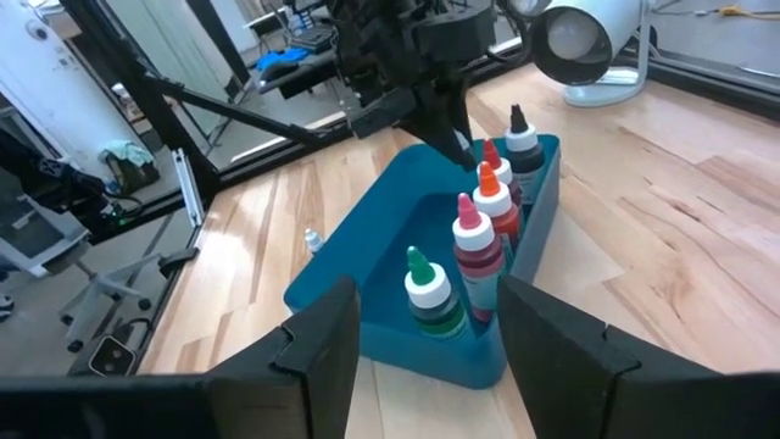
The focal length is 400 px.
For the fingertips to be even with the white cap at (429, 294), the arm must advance 120 mm.
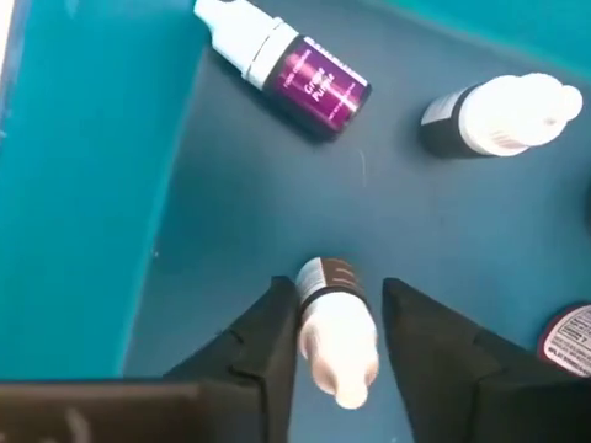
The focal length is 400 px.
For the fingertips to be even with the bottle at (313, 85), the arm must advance 9 mm.
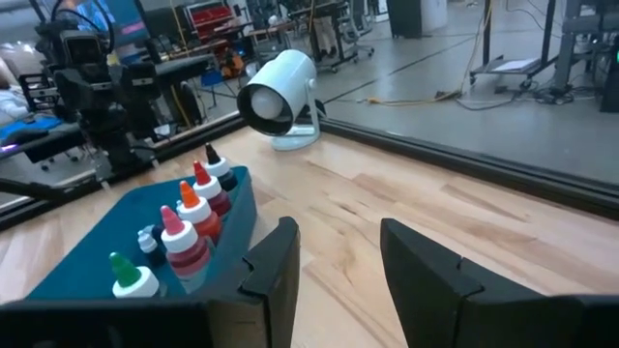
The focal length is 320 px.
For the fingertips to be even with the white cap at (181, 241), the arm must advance 134 mm.
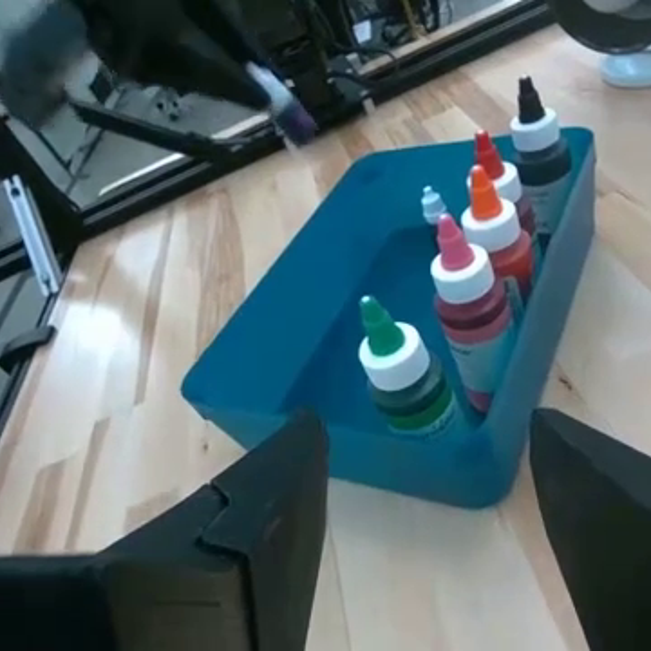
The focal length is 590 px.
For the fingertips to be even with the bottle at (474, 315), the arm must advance 163 mm.
